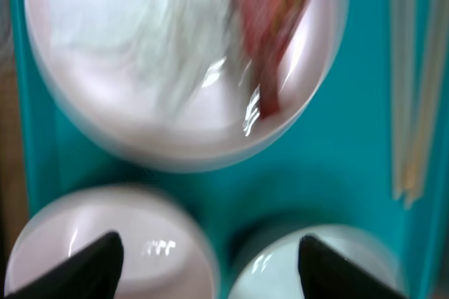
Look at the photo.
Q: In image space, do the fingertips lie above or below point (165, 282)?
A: above
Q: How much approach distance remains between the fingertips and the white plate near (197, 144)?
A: 10 centimetres
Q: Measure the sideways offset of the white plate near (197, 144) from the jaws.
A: 1 centimetre to the left
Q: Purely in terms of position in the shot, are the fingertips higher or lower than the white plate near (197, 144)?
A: lower
